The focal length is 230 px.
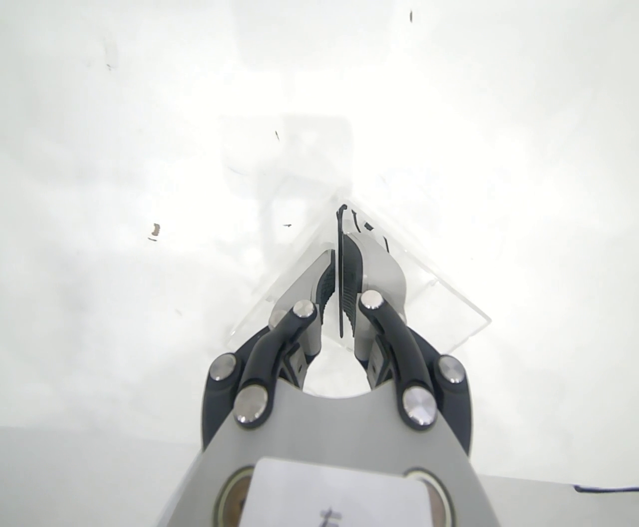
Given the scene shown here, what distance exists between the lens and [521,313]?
0.160 meters

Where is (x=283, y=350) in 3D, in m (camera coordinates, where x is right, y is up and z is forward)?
(-0.018, -0.035, 0.074)

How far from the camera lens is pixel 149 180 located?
0.391 feet

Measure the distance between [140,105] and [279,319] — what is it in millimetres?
121

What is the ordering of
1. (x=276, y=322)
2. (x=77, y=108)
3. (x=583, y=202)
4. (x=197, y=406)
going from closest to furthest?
(x=276, y=322) < (x=77, y=108) < (x=583, y=202) < (x=197, y=406)

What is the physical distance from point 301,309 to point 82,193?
0.460 feet

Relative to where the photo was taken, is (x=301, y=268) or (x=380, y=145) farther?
(x=301, y=268)

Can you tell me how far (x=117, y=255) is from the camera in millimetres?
135

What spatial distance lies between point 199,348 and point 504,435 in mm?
291

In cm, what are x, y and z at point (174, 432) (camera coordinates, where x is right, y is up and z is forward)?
(-15.0, -17.1, 20.3)

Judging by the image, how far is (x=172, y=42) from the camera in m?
0.098

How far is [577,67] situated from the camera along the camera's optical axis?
0.104 meters

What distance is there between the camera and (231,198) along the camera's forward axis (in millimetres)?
124

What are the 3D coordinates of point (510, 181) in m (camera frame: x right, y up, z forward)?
(0.095, 0.036, 0.123)

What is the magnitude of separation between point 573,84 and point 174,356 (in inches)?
11.50

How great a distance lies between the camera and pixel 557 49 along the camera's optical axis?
3.97 inches

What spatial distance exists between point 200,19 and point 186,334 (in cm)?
17.9

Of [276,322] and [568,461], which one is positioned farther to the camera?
[568,461]

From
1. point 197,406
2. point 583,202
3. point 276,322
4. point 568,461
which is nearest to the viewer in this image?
point 276,322

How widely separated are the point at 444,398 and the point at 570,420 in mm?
269

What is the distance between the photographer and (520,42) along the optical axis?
0.328ft

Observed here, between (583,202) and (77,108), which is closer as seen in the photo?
(77,108)

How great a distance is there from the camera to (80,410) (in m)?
0.188
